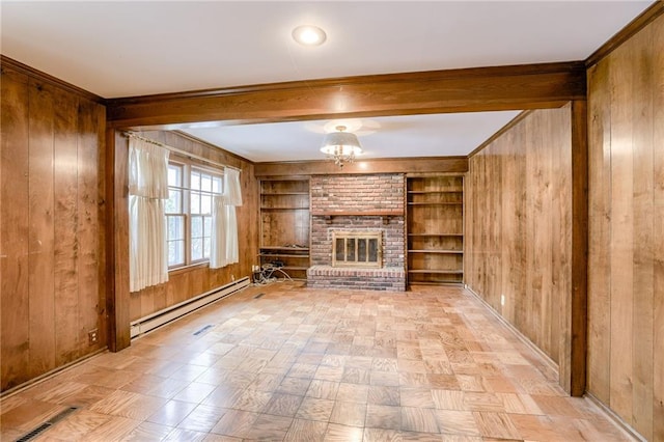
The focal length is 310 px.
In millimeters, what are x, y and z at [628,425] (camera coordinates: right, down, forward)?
(1802, 1247, 1878)

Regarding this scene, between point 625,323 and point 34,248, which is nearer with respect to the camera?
point 625,323

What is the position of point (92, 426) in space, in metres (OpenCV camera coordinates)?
(-1.52, 1.31, 1.97)

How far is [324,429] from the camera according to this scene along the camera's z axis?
1.94m

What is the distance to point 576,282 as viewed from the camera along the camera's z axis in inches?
90.4

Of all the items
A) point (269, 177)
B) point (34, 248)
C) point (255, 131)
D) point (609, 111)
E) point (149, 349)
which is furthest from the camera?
point (269, 177)

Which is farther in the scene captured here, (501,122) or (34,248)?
(501,122)

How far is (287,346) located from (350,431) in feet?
4.69

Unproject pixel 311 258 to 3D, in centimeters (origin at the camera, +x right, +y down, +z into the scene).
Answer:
(-42, 79, 640)

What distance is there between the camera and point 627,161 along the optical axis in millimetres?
1912

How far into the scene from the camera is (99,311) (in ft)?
9.87

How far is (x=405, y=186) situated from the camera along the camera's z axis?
6023 millimetres

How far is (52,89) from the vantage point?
8.45 ft

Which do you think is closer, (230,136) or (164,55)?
(164,55)

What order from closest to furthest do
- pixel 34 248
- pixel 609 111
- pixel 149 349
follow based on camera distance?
1. pixel 609 111
2. pixel 34 248
3. pixel 149 349

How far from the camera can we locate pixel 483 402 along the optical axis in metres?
2.24

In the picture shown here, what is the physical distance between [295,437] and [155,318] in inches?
106

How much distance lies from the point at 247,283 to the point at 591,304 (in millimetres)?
5262

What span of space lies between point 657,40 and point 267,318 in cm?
427

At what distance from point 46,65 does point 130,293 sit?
2.21 meters

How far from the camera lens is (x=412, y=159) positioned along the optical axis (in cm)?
586

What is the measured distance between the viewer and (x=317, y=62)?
228cm

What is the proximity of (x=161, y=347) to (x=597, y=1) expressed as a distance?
4.33 metres
